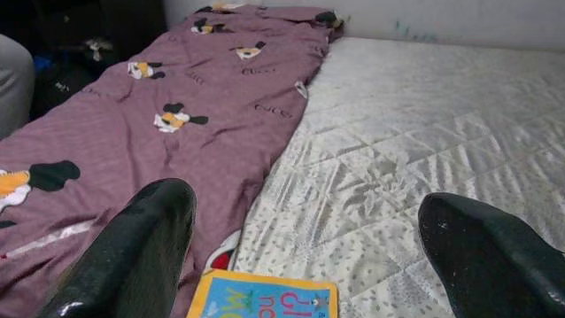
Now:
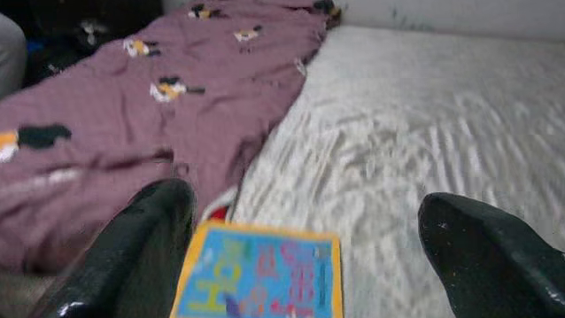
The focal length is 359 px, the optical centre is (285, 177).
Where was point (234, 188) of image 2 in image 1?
[236, 231]
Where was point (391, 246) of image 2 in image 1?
[387, 294]
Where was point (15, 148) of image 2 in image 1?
[27, 189]
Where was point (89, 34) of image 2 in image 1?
[95, 51]
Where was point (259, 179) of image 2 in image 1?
[261, 220]
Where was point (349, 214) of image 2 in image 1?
[347, 259]
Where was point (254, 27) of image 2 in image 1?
[257, 44]
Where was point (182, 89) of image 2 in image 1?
[186, 117]
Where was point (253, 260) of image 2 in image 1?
[255, 313]
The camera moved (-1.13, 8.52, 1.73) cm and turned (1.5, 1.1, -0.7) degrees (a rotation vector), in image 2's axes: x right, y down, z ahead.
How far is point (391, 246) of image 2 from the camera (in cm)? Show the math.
In image 1: (387, 294)
Lens distortion: small
Corrected for the turn = (387, 294) rotated by (-1.5, -1.1, 0.7) degrees = (379, 305)
Parallax in y = 305 − 246 = 59 px
Pixels from centre = 305 − 177 = 128 px
Depth = (focal length × move down − pixels from centre × move ahead) / parallax = (359 × 8.52 − 128 × 1.73) / 59 = (3058.68 − 221.44) / 59 = 2837.24 / 59 = 48.1 cm
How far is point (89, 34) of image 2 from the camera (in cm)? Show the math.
In image 1: (95, 51)
Lens distortion: small
Corrected for the turn = (95, 51) rotated by (-1.5, -1.1, 0.7) degrees = (89, 58)
Parallax in y = 58 − 34 = 24 px
Pixels from centre = 58 − 177 = -119 px
Depth = (focal length × move down − pixels from centre × move ahead) / parallax = (359 × 8.52 − (-119) × 1.73) / 24 = (3058.68 − (-205.87)) / 24 = 3264.55 / 24 = 136.0 cm
